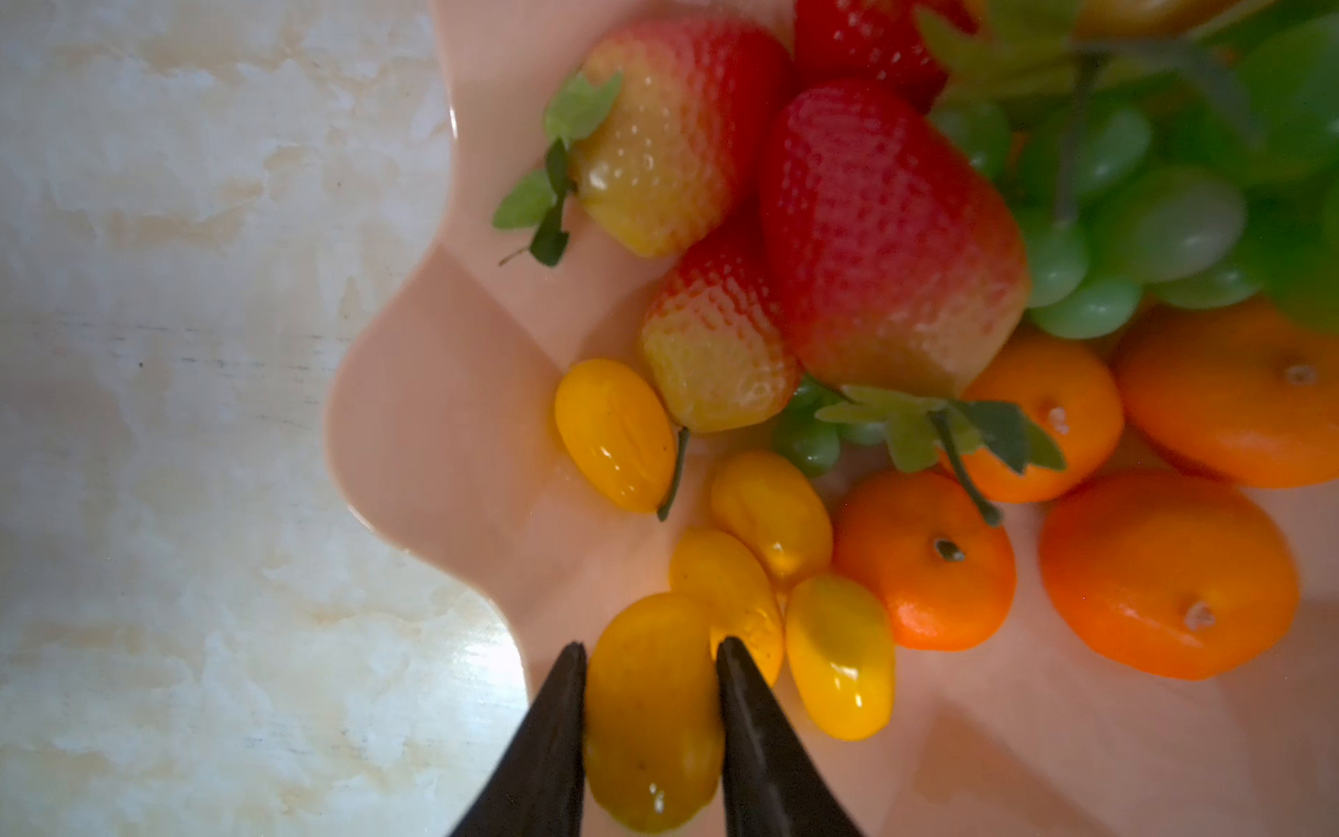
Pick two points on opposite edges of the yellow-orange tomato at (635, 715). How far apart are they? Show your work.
True span ≈ 2.3 cm
Opposite edges: (585, 722), (719, 705)
Span in the image = √((719 - 585)² + (722 - 705)²) = 135 px
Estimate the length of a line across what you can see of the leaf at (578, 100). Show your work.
True span ≈ 1.0 cm
Opposite edges: (561, 87), (603, 120)
Span in the image = √((603 - 561)² + (120 - 87)²) = 53 px
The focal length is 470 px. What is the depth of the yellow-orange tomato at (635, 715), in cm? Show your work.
Distance = focal length · true span / span in the image = 470 · 2.3 / 135 = 8.0 cm
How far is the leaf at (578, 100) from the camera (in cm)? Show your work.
Distance = focal length · true span / span in the image = 470 · 1.0 / 53 = 8.9 cm
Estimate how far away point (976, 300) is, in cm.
7.7
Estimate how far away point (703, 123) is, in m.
0.091
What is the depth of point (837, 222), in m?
0.083
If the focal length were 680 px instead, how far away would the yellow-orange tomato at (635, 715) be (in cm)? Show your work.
Distance = focal length · true span / span in the image = 680 · 2.3 / 135 = 11.6 cm
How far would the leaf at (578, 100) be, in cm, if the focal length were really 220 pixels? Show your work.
Distance = focal length · true span / span in the image = 220 · 1.0 / 53 = 4.2 cm
